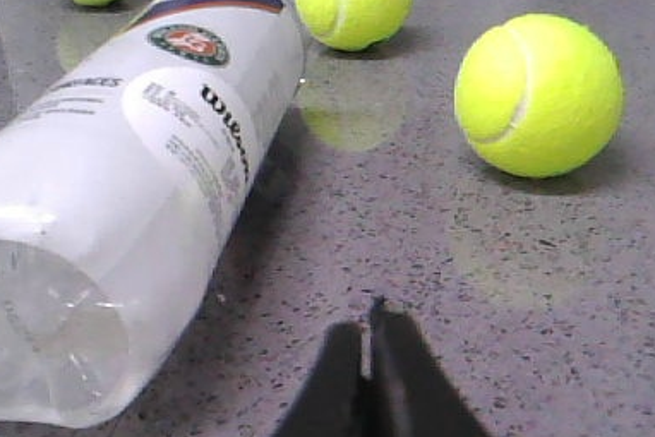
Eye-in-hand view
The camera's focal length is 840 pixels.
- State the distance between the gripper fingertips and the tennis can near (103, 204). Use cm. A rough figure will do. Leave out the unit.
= 11
